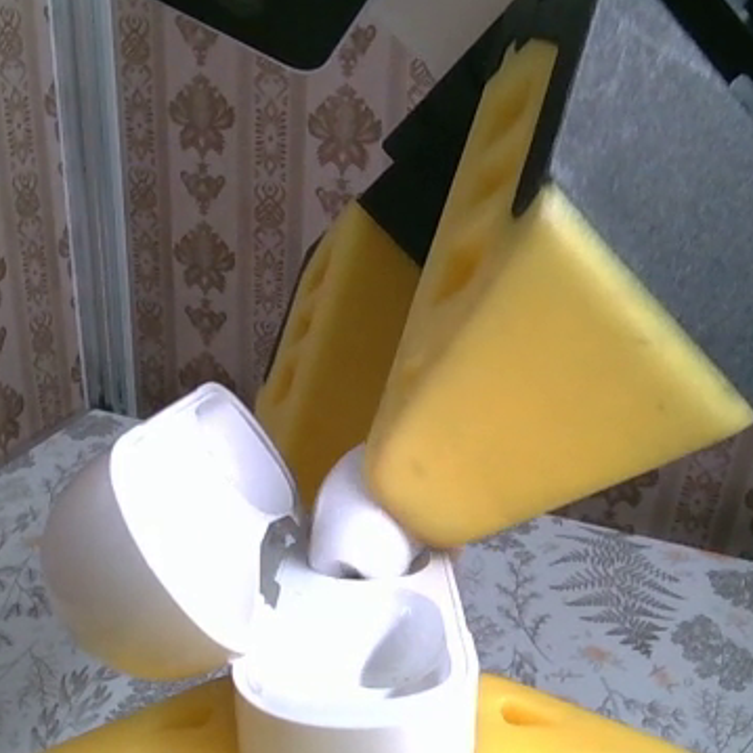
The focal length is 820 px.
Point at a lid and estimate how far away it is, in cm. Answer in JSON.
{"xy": [156, 548], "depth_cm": 6.3}
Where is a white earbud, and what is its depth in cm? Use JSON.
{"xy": [357, 538], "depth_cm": 9.2}
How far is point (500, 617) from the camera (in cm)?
58.0
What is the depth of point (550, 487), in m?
0.092
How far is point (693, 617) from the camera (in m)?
0.590
